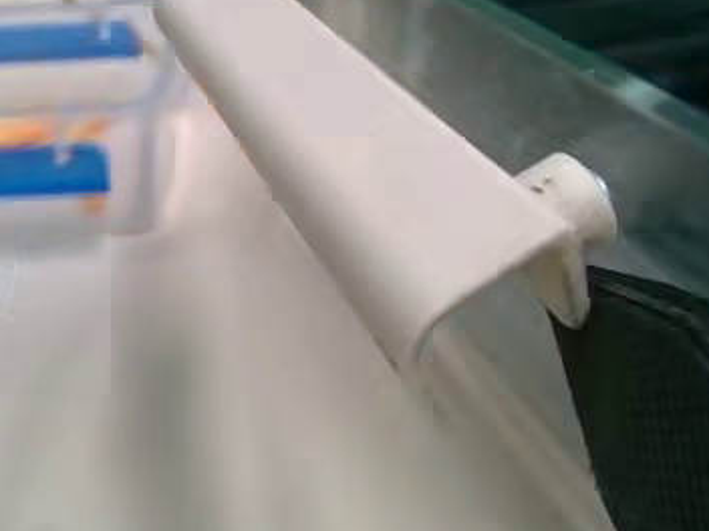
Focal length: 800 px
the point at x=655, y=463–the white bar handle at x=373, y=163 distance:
4.7 centimeters.
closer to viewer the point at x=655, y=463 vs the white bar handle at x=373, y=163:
The point at x=655, y=463.
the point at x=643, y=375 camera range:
8.3 centimeters.
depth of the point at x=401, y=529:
23.0 centimeters.
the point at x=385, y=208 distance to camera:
9.8 centimeters.
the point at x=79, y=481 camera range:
23.9 centimeters.
